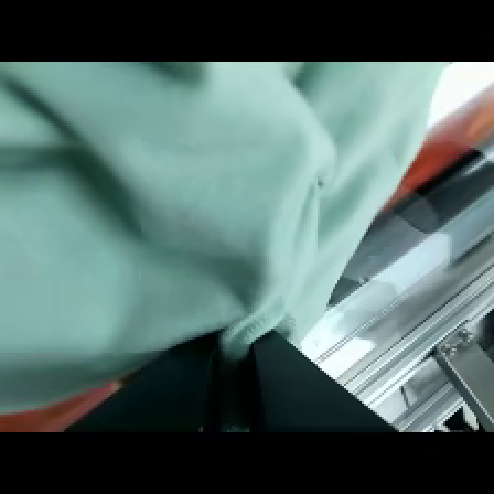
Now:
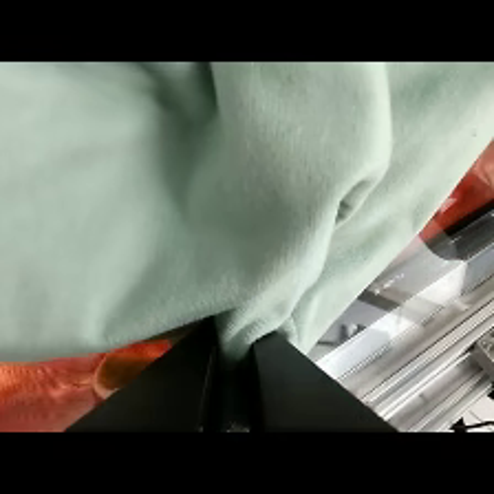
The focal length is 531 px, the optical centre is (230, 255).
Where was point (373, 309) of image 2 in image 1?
hidden
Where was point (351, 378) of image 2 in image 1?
hidden
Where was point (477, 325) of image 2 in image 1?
[440, 323]
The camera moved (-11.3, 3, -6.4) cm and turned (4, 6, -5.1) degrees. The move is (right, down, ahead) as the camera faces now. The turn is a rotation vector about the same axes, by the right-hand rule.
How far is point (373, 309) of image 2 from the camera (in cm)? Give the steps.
In image 1: hidden, so can't triangulate
Depth ≈ 36.2 cm
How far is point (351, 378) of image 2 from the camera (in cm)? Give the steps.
In image 1: hidden, so can't triangulate
Depth ≈ 39.7 cm
